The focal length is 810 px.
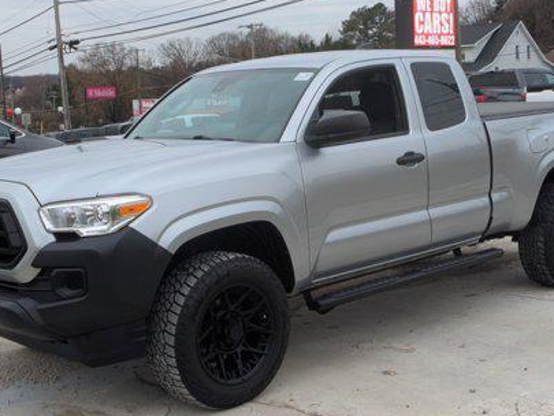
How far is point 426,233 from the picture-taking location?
17.2 ft

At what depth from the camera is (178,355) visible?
3.99 meters

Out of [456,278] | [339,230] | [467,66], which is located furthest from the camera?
[467,66]

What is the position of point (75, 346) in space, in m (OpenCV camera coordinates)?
(-0.95, 0.66, 3.90)

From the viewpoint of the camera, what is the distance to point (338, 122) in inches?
181

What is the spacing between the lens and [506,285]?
6702 mm

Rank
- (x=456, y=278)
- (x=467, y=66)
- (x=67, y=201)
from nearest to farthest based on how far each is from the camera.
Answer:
(x=67, y=201) < (x=456, y=278) < (x=467, y=66)

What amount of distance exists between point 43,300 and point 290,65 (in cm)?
227

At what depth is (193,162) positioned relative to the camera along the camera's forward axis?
427cm

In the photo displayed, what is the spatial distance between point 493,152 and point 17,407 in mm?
3528

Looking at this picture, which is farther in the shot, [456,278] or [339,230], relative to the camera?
[456,278]

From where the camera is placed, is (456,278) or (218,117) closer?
(218,117)

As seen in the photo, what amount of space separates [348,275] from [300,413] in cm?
101

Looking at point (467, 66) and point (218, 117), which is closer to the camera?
point (218, 117)

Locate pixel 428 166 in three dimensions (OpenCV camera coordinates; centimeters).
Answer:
(99, -27, 526)

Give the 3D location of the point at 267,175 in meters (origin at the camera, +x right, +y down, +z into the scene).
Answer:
(-0.05, -0.17, 4.40)

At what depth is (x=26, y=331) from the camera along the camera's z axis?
12.8 feet

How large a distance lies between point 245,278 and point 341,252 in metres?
0.78

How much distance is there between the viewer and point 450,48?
20126 millimetres

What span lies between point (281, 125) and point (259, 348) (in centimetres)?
129

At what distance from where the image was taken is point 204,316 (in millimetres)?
4159

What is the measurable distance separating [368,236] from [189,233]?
1.30 metres

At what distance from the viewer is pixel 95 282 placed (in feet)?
12.4
